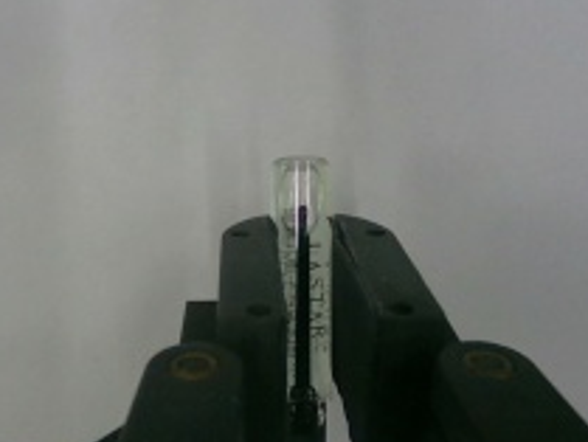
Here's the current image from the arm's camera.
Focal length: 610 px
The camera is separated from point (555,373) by 12.9 centimeters.
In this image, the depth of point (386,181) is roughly 13.1 centimeters.
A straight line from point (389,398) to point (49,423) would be 8.3 centimeters long.
